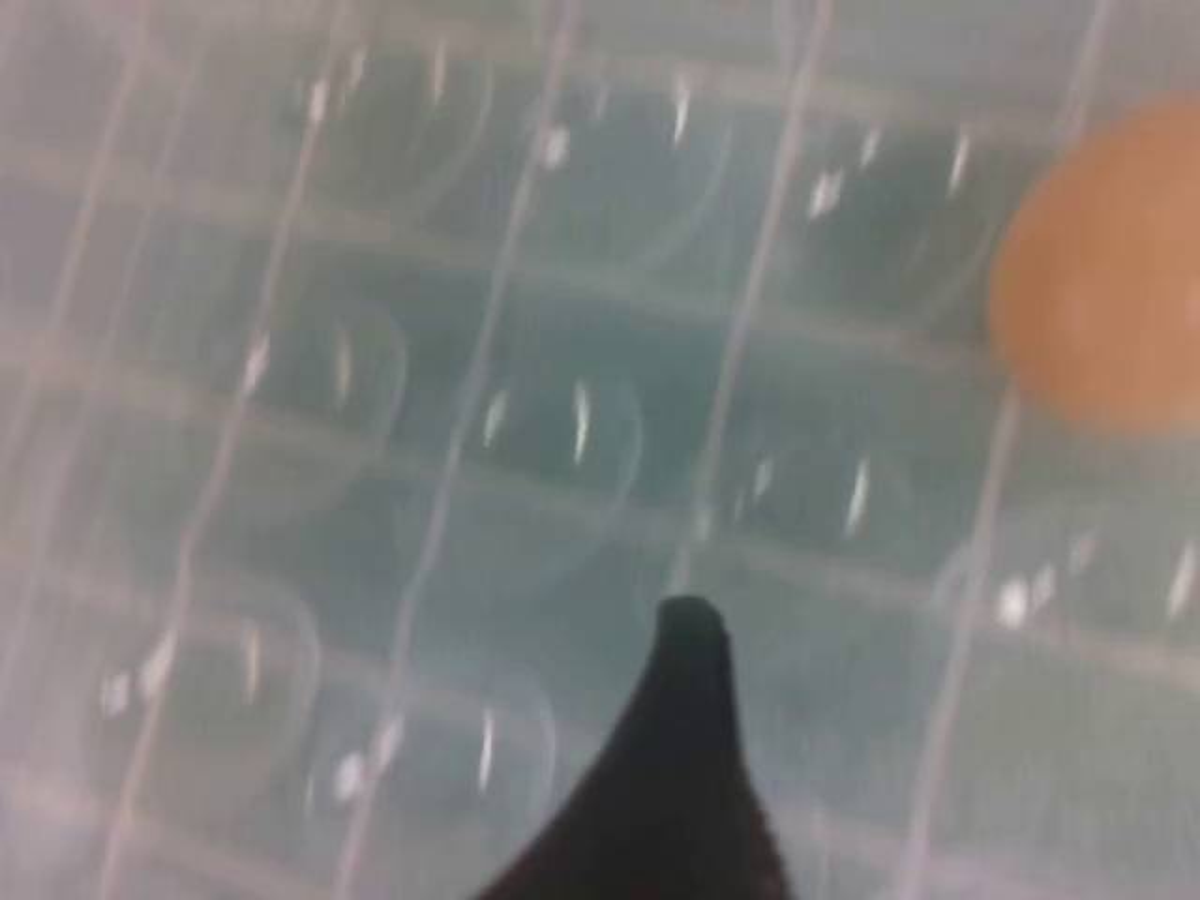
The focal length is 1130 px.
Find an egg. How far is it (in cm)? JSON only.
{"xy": [1094, 295], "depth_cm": 15.8}
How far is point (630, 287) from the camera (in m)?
0.211
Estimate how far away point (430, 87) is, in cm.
22.7
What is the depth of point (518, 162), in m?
0.220
